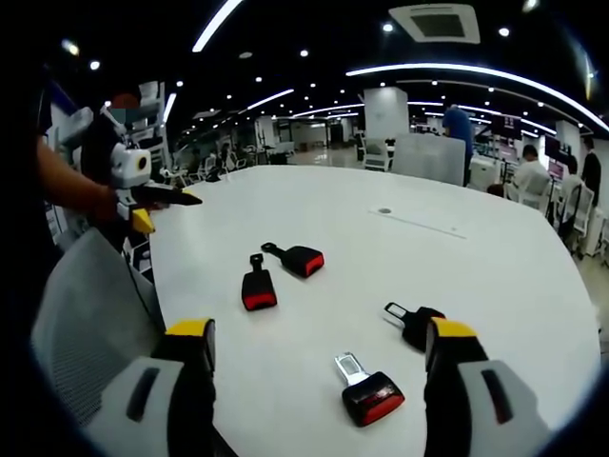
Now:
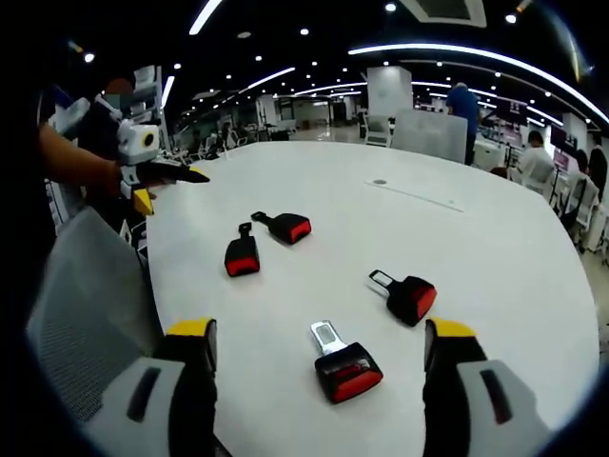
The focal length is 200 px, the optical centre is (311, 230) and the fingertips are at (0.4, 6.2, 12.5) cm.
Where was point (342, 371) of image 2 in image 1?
[369, 399]
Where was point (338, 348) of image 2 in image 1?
[362, 378]
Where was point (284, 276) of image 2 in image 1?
[301, 310]
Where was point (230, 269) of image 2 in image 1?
[248, 304]
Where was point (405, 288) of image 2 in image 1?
[419, 318]
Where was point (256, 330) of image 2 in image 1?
[280, 364]
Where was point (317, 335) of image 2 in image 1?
[341, 367]
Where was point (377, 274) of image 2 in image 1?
[391, 306]
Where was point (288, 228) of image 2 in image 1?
[303, 263]
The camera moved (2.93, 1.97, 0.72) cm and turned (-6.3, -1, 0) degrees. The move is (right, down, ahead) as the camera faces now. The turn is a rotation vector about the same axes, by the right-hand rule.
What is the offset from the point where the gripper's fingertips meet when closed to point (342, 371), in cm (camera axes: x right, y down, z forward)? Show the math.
In image 1: (369, 399)
Lens distortion: too large to triangulate
Estimated depth ≈ 13.1 cm
Right of the camera ≈ 2.5 cm
Down from the camera ≈ 11.5 cm
Offset = (right, down, depth) − fingertips = (2.5, 11.5, 13.1) − (0.4, 6.2, 12.5) = (2.1, 5.3, 0.6) cm
Would closing now pinch that exact spot? no
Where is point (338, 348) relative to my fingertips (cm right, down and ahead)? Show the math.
In image 1: (362, 378)
Lens distortion: too large to triangulate
Estimated depth ≈ 16.8 cm
Right of the camera ≈ 2.6 cm
Down from the camera ≈ 11.5 cm
Offset = (right, down, depth) − fingertips = (2.6, 11.5, 16.8) − (0.4, 6.2, 12.5) = (2.2, 5.3, 4.3) cm
Would closing now pinch that exact spot? no
